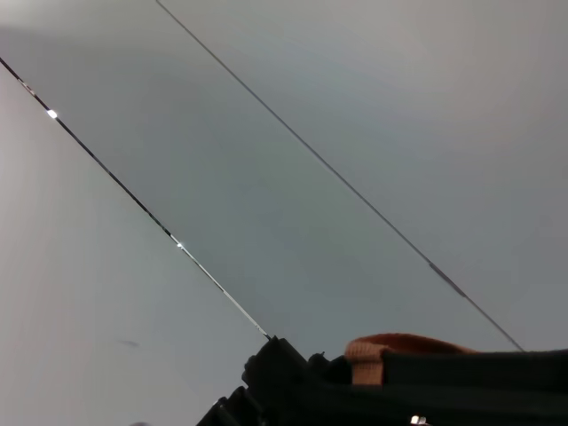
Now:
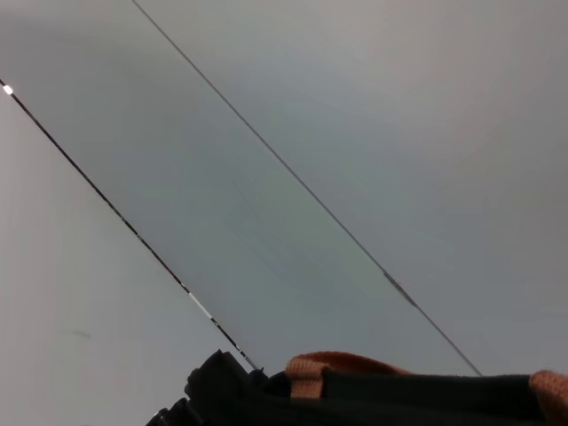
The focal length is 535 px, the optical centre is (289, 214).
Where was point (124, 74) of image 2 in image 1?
[160, 83]
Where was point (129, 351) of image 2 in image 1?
[176, 357]
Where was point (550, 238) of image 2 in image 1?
out of view
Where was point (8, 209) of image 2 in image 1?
[54, 224]
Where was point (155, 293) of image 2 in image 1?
[199, 300]
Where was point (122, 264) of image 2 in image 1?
[165, 272]
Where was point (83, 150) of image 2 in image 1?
[123, 163]
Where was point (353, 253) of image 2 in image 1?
[398, 246]
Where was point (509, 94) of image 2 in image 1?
[555, 68]
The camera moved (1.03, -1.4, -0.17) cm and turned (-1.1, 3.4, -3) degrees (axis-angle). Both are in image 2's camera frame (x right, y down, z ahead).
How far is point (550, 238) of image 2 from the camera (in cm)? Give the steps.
In image 1: out of view, so can't triangulate
Depth by eye: about 43.5 cm
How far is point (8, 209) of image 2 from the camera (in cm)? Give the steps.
In image 1: (54, 224)
Lens distortion: small
With the camera's turn undone = (54, 224) rotated by (1.1, -3.4, 3) degrees = (15, 200)
Parallax in y = 200 - 209 = -9 px, too small to triangulate
Depth by eye: about 85.9 cm
